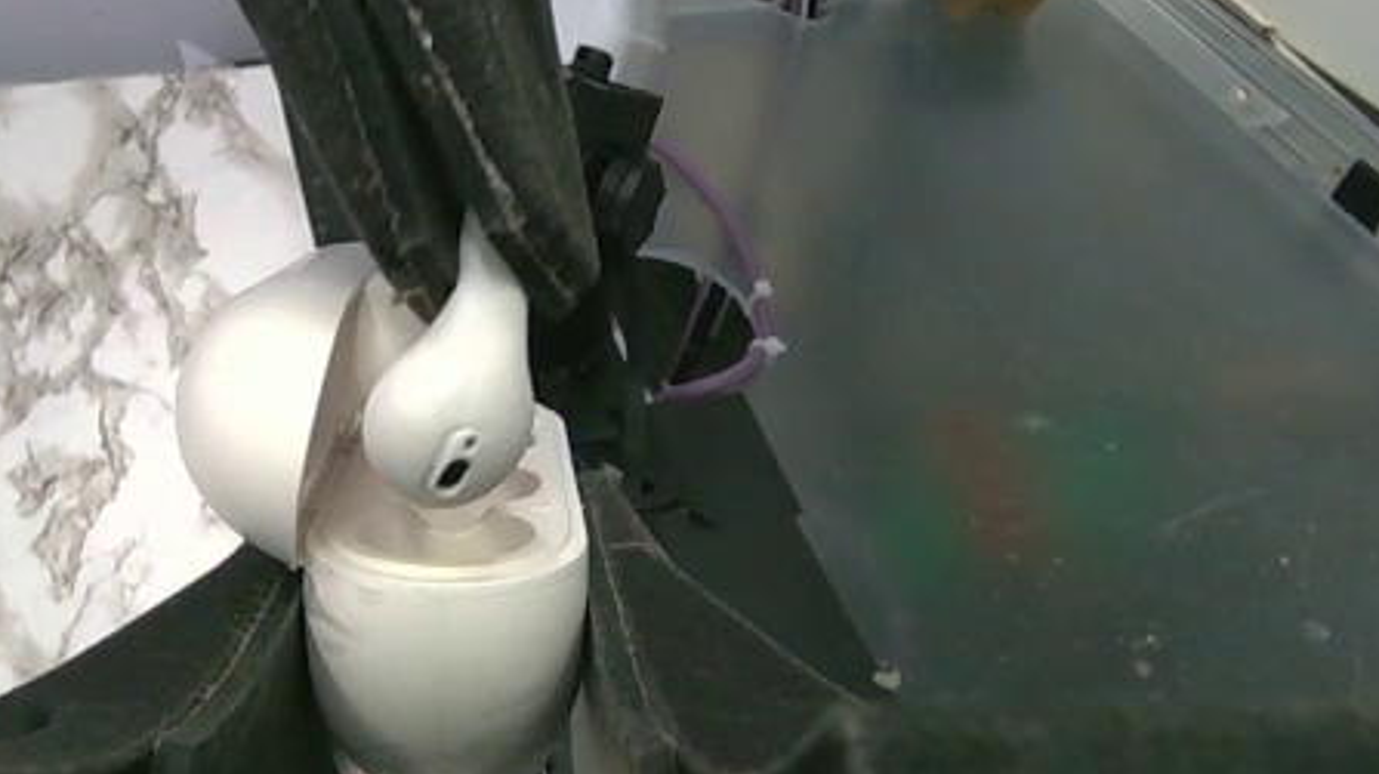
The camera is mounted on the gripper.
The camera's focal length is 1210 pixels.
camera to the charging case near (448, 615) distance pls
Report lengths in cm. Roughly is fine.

10 centimeters.

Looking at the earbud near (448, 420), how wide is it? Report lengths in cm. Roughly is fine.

That'd be about 1 centimeter.

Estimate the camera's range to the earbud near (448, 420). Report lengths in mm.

92 millimeters or so.

